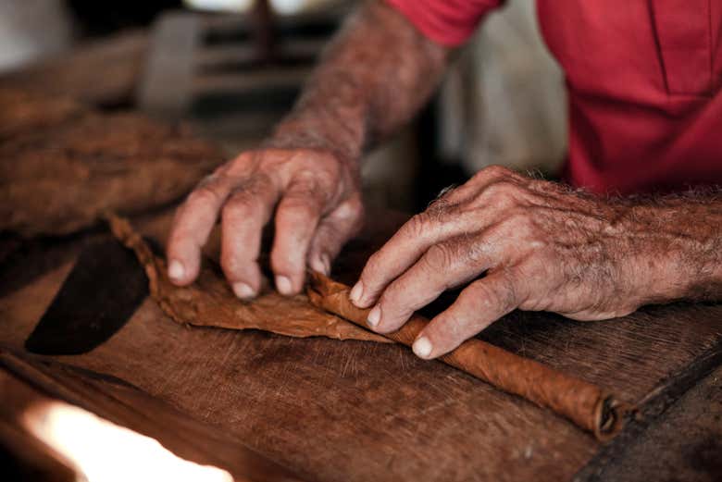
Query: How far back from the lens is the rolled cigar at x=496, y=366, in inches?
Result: Approximately 22.7 in
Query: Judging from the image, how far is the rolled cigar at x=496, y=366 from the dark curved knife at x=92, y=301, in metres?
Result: Approximately 0.269 m
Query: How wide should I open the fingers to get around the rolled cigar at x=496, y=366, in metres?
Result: Approximately 0.018 m
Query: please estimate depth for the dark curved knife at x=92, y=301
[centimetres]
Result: Approximately 70.0 cm
